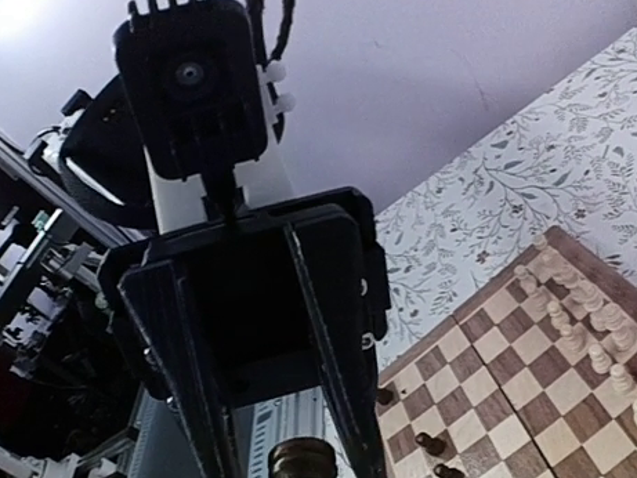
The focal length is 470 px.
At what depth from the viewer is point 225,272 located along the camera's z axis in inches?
5.86

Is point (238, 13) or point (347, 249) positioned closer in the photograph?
point (238, 13)

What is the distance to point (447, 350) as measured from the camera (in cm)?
44.1

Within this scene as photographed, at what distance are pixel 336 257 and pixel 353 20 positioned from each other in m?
0.617

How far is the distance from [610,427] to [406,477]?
0.593 ft

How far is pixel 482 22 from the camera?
0.648 meters

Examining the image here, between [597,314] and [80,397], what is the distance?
3.561 m

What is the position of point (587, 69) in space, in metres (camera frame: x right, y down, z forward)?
(0.404, -0.258, 0.600)

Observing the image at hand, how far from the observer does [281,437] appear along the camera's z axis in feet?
1.842

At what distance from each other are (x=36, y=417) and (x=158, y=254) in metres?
3.222

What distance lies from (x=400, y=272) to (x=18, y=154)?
2.337 ft

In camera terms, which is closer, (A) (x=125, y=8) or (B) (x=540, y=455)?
(B) (x=540, y=455)

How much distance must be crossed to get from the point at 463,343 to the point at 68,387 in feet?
11.309

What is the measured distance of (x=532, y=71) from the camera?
689mm

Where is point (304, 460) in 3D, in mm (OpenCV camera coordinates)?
(-3, 47, 92)

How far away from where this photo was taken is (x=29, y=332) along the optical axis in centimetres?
314.3

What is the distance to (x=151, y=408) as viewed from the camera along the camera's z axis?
0.917 m

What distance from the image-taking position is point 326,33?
66.5cm

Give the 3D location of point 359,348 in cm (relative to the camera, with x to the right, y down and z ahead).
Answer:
(1.1, 2.8, 11.7)

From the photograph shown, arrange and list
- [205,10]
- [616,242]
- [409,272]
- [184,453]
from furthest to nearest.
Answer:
[184,453] > [409,272] > [616,242] > [205,10]

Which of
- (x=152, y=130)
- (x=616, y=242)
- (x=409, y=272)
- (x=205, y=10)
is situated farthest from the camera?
(x=409, y=272)

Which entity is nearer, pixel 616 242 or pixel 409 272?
pixel 616 242

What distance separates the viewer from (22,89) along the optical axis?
68.5cm
